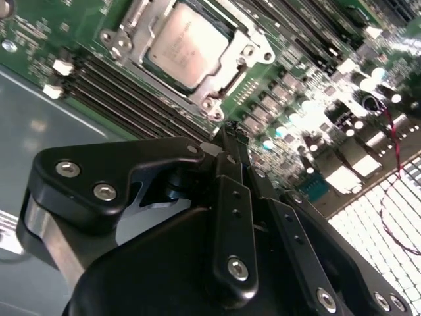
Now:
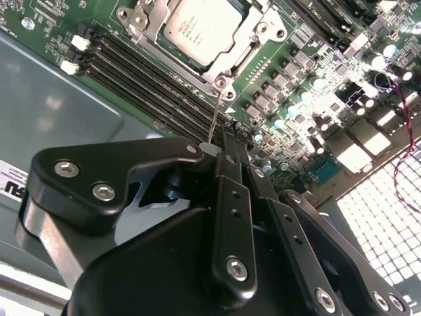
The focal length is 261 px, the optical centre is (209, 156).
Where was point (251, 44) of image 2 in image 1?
[238, 67]
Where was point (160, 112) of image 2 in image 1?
[147, 133]
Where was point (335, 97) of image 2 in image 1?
[325, 117]
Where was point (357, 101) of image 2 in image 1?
[346, 121]
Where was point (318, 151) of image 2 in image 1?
[308, 171]
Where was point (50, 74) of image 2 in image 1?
[34, 96]
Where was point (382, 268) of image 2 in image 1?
hidden
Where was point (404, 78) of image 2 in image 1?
[393, 100]
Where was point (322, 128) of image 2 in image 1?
[311, 149]
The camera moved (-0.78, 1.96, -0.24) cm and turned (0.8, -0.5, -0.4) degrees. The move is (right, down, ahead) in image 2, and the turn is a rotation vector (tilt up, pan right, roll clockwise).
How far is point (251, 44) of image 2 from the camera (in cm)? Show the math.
Match in image 1: (238, 67)
Lens distortion: small
Without the rotation = (238, 67) rotated by (-0.8, 0.5, 0.4) degrees = (241, 71)
Shift in y = 71 - 44 = 27 px
Pixels from centre = 71 - 156 = -85 px
Depth = (focal length * move down - pixels from centre * move ahead) / shift = (261 * 1.96 - (-85) * (-0.24)) / 27 = (511.56 - 20.4) / 27 = 491.16 / 27 = 18.2 cm
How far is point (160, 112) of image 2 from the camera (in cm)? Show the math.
Match in image 1: (147, 133)
Lens distortion: small
Without the rotation = (147, 133) rotated by (-0.8, 0.5, 0.4) degrees = (150, 136)
Shift in y = 136 - 112 = 24 px
Pixels from centre = 136 - 156 = -20 px
Depth = (focal length * move down - pixels from centre * move ahead) / shift = (261 * 1.96 - (-20) * (-0.24)) / 24 = (511.56 - 4.8) / 24 = 506.76 / 24 = 21.1 cm
